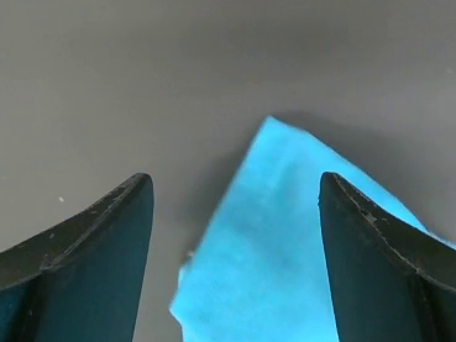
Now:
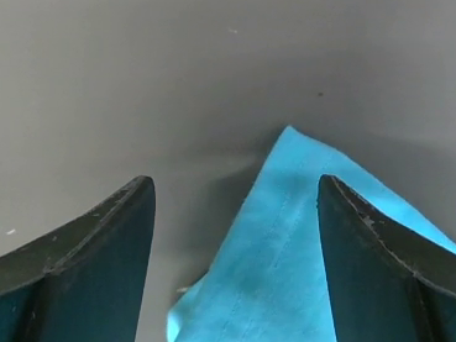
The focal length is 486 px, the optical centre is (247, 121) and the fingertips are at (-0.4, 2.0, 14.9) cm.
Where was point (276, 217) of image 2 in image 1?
[262, 182]
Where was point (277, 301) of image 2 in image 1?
[267, 241]
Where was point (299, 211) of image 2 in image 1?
[281, 177]
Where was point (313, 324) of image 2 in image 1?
[296, 259]
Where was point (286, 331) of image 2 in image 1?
[275, 264]
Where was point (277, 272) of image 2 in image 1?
[267, 221]
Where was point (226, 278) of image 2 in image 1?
[225, 222]
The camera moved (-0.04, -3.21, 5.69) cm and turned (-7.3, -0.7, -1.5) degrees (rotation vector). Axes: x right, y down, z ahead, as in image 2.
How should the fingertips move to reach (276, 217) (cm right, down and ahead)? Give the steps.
Match in image 1: (262, 182)
Lens distortion: small
Corrected for the turn = (262, 182) rotated by (7.3, 0.7, 1.5) degrees = (267, 120)
Disparity in y = 120 - 217 = -97 px
Pixels from centre = 120 - 121 = -1 px
Depth = (focal length * move down - pixels from centre * move ahead) / disparity = (486 * (-3.21) - (-1) * 5.69) / (-97) = (-1560.06 - (-5.69)) / (-97) = -1554.37 / (-97) = 16.0 cm
Right of the camera = (x - centre x) * depth / focal length = (276 - 247) * 16.0 / 486 = 1.0 cm
Down from the camera = (y - centre y) * depth / focal length = (217 - 121) * 16.0 / 486 = 3.2 cm
From the fingertips = (right, down, depth) - fingertips = (1.0, 3.2, 16.0) - (-0.4, 2.0, 14.9) = (1.4, 1.2, 1.1) cm
Between the fingers? maybe
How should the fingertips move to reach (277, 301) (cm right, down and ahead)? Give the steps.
Match in image 1: (267, 241)
Lens distortion: small
Corrected for the turn = (267, 241) rotated by (7.3, 0.7, 1.5) degrees = (270, 178)
Disparity in y = 178 - 301 = -123 px
Pixels from centre = 178 - 121 = 57 px
Depth = (focal length * move down - pixels from centre * move ahead) / disparity = (486 * (-3.21) - 57 * 5.69) / (-123) = (-1560.06 - 324.33) / (-123) = -1884.39 / (-123) = 15.3 cm
Right of the camera = (x - centre x) * depth / focal length = (277 - 247) * 15.3 / 486 = 0.9 cm
Down from the camera = (y - centre y) * depth / focal length = (301 - 121) * 15.3 / 486 = 5.7 cm
From the fingertips = (right, down, depth) - fingertips = (0.9, 5.7, 15.3) - (-0.4, 2.0, 14.9) = (1.3, 3.7, 0.4) cm
Between the fingers? no
